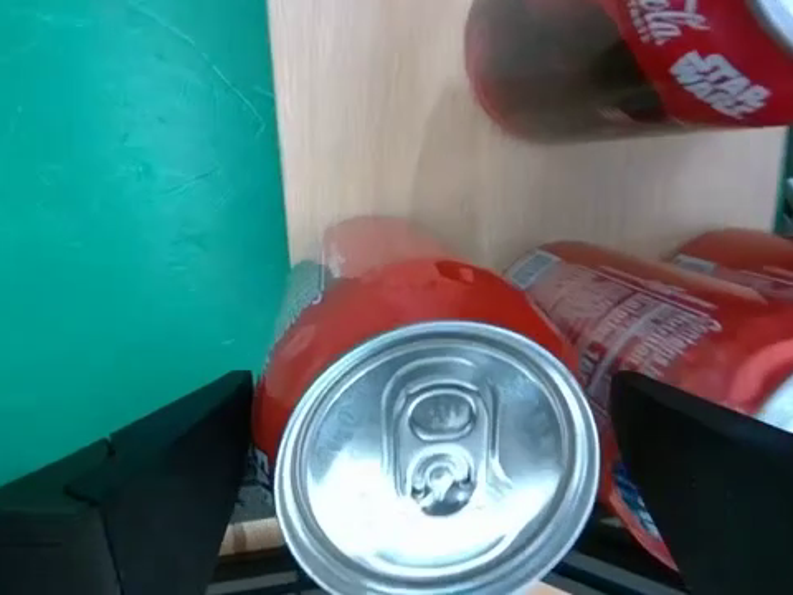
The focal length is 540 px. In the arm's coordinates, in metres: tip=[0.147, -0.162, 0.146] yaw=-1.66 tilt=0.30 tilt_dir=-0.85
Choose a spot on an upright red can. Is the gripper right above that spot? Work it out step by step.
Upright red can: pixel (428, 438)
Spot straight below the gripper: (434, 395)
Offset right in the image ≈ -0.008 m
Offset up in the image ≈ 0.000 m
Image right, in the arm's axes = (cos(yaw), sin(yaw)) = (cos(-1.66), sin(-1.66)) = (-0.089, -0.996)
Image up, in the arm's axes = (-sin(yaw), cos(yaw)) = (0.996, -0.089)
Move = offset right * image right + offset up * image up = -0.008 * (-0.089, -0.996) + 0.000 * (0.996, -0.089) = (0.001, 0.008) m
Goal = tip + move = (0.147, -0.162) + (0.001, 0.008) = (0.148, -0.154) m
Length of the move = sqrt(0.001^2 + 0.008^2) = 0.008 m
Lined up (within 0.02 m)? 0.008 < 0.02, so yes
